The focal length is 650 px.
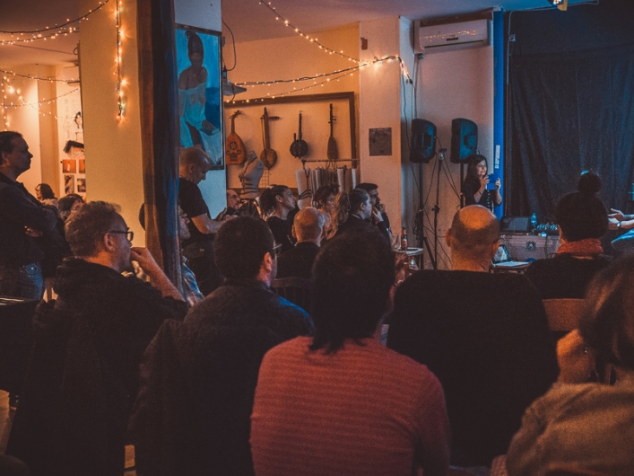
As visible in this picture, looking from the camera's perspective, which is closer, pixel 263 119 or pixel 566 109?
pixel 566 109

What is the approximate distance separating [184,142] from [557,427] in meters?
4.71

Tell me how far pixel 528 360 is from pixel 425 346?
30 cm

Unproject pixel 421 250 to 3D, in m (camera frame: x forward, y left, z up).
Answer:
(6.47, -1.04, -0.12)

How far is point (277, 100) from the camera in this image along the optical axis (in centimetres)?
920

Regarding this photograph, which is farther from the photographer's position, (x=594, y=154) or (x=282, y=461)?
(x=594, y=154)

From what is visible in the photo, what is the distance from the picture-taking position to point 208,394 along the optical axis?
179cm

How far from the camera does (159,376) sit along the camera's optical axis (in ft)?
6.02

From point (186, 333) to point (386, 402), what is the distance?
27.1 inches

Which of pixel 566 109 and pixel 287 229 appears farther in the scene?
pixel 566 109

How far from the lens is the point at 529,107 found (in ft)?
25.5

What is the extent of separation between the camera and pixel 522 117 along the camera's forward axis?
25.7ft

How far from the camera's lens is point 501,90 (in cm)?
774

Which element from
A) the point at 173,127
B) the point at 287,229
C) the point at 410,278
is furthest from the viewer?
the point at 287,229

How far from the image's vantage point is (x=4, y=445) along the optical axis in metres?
3.13

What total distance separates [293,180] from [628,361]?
8.20 m

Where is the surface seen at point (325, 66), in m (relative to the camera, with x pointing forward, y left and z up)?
(8.80, -0.11, 2.30)

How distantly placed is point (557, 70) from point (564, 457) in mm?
7301

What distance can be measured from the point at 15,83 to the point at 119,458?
10555 millimetres

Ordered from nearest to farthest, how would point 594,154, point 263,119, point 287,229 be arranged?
point 287,229 → point 594,154 → point 263,119

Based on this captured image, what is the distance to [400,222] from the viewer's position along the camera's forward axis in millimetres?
8059

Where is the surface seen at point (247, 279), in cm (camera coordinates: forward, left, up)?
(196, 21, -12)

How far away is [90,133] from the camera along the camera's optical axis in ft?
16.2
